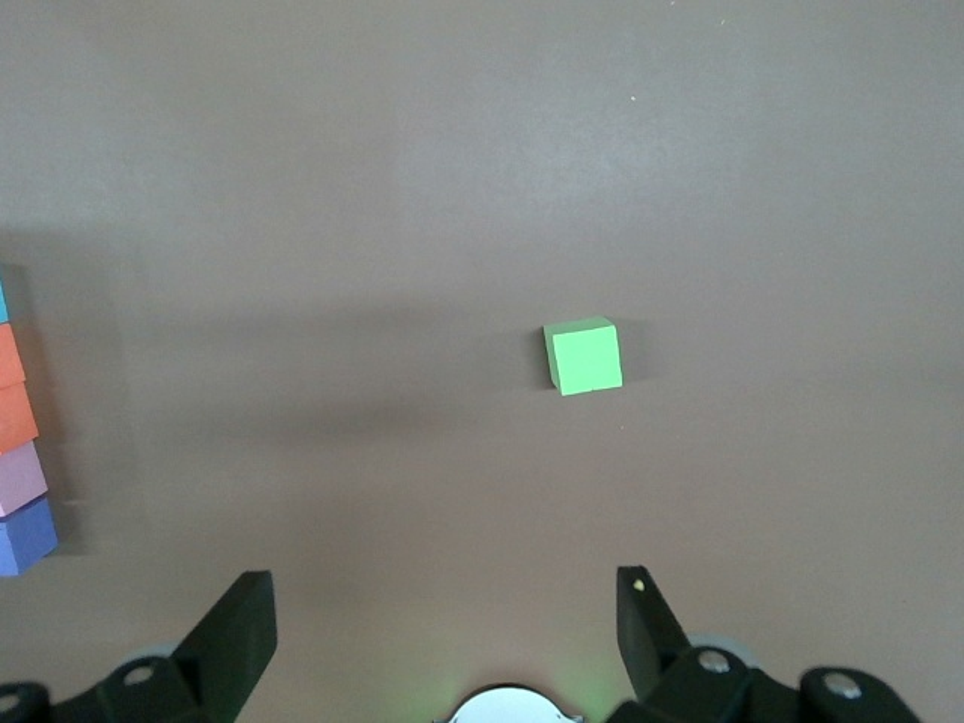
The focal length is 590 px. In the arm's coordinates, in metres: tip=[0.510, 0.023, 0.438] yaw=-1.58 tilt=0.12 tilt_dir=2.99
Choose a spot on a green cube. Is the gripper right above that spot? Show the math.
Green cube: pixel (583, 347)
Spot straight below the gripper: (477, 323)
Error right in the picture: about 0.099 m
Error up in the picture: about -0.015 m
Picture right, in the arm's axes = (cos(yaw), sin(yaw)) = (cos(-1.58), sin(-1.58)) = (-0.009, -1.000)
Picture up, in the arm's axes = (-sin(yaw), cos(yaw)) = (1.000, -0.009)
Move = error right * picture right + error up * picture up = 0.099 * (-0.009, -1.000) + (-0.015) * (1.000, -0.009) = (-0.016, -0.099) m
Target = tip + move = (0.510, 0.023) + (-0.016, -0.099) = (0.494, -0.076) m
Length of the move = sqrt((-0.016)^2 + (-0.099)^2) = 0.100 m
Lined up (within 0.02 m)? 0.100 >= 0.02, so no
